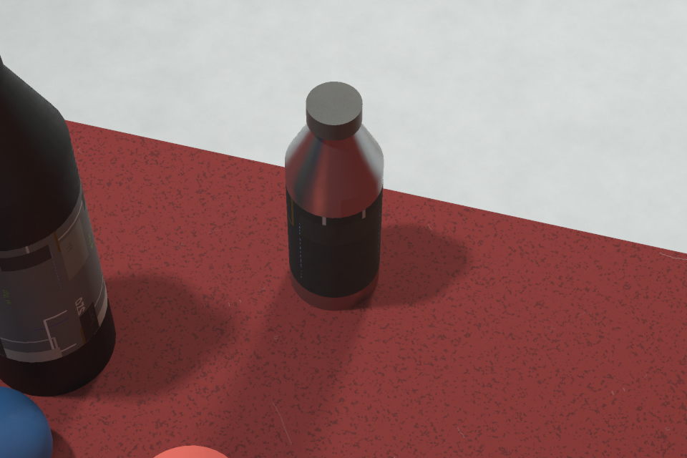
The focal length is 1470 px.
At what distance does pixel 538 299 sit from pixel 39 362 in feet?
0.984

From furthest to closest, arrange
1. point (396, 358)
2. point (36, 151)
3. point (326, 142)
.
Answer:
point (396, 358) → point (326, 142) → point (36, 151)

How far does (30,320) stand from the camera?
78.7 cm

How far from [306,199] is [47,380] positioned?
0.606ft

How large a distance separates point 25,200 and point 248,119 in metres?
1.168

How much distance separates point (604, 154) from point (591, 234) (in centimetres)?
93.6

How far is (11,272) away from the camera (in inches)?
29.44

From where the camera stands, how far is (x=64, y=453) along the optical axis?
834 millimetres

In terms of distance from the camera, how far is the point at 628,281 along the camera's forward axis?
90.2cm

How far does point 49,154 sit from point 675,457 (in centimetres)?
39.0

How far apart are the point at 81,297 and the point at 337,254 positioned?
0.147 m

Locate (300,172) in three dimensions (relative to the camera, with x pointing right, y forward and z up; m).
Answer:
(-0.024, 0.797, 0.031)

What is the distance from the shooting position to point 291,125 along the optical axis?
186.3cm

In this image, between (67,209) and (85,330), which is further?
(85,330)

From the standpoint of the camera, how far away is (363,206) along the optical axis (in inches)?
31.90

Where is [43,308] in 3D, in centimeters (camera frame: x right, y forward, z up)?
(-16.0, 78.1, -4.2)

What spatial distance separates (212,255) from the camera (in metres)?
0.913

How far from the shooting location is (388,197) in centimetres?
93.9

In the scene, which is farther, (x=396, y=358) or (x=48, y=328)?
(x=396, y=358)

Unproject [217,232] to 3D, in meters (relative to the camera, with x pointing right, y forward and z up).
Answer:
(-0.079, 0.923, -0.002)

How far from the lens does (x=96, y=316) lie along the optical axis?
0.826 meters

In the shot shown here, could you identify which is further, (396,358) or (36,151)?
(396,358)

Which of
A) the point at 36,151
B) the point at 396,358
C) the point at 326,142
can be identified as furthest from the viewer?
the point at 396,358
